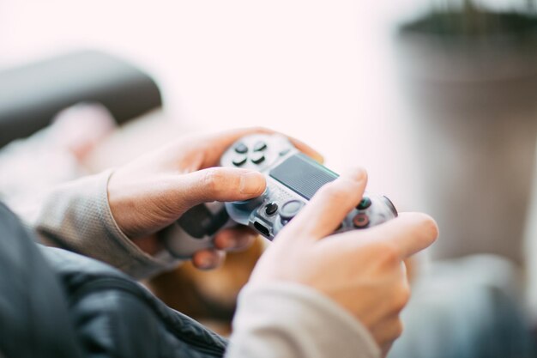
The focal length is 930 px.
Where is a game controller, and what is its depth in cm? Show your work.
Pixel: (273, 201)
Edges: (163, 232), (386, 197)
Span in pixels = √((386 − 163)² + (232 − 197)²) = 226 px
Actual span ≈ 14.0 cm
Distance from the camera = focal length × actual span ÷ span in pixels = 930 × 14.0 ÷ 226 = 57.6 cm
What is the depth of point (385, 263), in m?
0.480
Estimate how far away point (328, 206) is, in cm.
49.7
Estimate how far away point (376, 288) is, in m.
0.476
